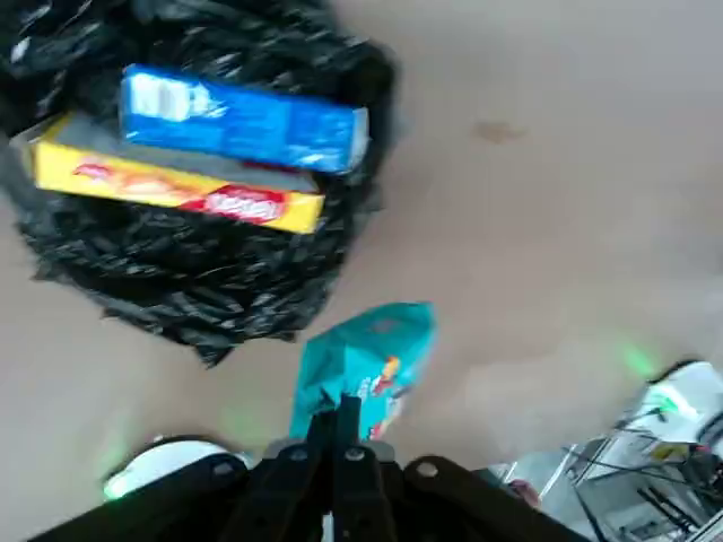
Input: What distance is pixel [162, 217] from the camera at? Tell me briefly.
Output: It's 42 centimetres away.
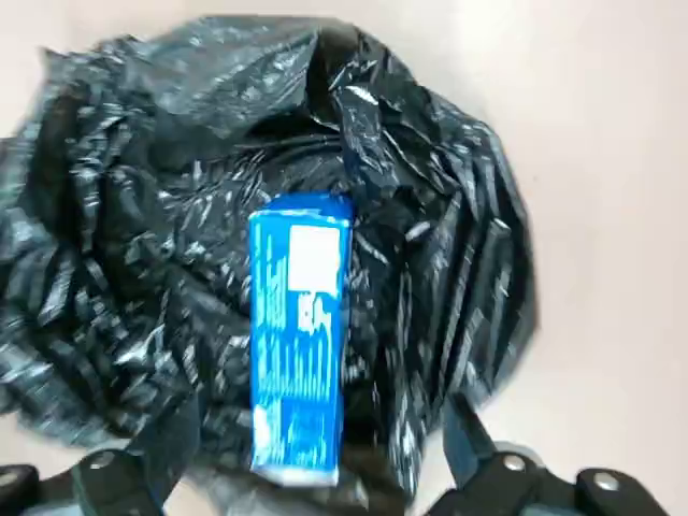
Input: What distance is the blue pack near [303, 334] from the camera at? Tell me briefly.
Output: It's 24 centimetres away.
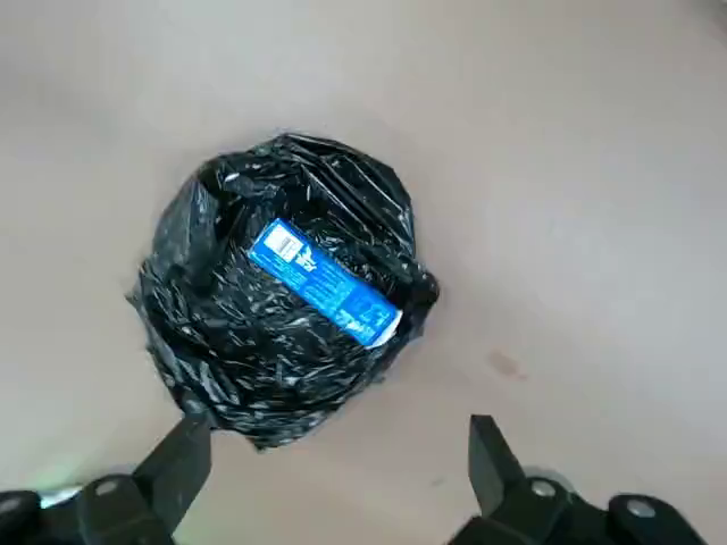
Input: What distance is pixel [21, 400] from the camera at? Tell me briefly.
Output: It's 59 centimetres away.
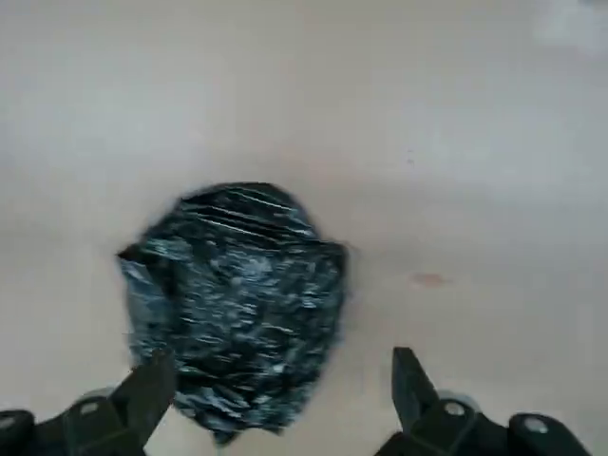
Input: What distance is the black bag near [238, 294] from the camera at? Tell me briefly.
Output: It's 57 centimetres away.
